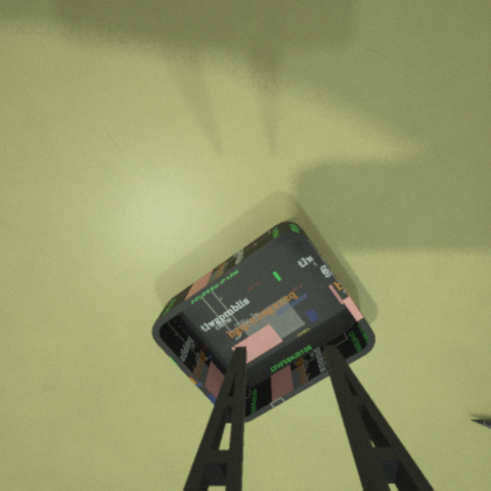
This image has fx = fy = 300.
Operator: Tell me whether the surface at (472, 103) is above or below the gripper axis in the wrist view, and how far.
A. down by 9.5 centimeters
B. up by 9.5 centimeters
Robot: B.
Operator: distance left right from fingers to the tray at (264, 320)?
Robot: Left by 0.5 centimeters
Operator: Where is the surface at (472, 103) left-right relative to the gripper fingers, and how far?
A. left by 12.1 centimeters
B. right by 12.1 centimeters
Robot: B.
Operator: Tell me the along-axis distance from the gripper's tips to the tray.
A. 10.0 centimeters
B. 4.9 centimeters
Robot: A.
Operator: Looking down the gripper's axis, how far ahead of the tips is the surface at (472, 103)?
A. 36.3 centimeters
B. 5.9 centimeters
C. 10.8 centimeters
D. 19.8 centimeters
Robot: C.
